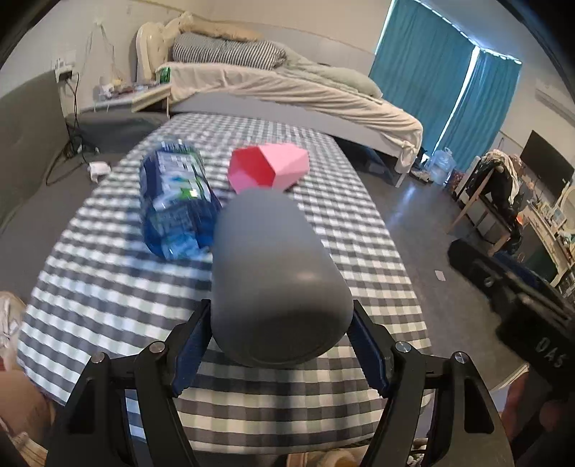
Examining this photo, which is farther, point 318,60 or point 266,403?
point 318,60

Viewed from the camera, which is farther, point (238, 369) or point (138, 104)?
point (138, 104)

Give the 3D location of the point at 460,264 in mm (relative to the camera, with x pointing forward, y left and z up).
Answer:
(96, -104, -11)

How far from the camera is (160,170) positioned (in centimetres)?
14.7

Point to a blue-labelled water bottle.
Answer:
(176, 201)

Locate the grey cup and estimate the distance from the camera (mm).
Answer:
(279,280), 80 mm

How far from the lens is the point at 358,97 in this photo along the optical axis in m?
1.138

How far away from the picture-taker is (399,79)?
6.509 feet

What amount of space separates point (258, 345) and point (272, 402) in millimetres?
64

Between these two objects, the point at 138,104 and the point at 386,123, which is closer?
the point at 138,104

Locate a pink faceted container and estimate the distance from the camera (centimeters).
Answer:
(270, 167), 20.4 centimeters

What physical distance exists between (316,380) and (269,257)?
4.06 inches

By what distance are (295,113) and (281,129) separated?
3.159 ft

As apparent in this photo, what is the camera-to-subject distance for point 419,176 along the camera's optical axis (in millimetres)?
1888

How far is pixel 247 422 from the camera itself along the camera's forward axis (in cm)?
10.3

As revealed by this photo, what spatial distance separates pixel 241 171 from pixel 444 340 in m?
1.053

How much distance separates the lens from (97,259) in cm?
15.0

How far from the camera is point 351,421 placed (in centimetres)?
11.2

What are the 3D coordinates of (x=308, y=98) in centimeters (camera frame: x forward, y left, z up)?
(115.3, -17.9, 91.9)

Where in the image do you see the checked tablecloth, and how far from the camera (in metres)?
[108,305], 0.128 metres

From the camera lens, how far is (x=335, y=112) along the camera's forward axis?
3.947ft
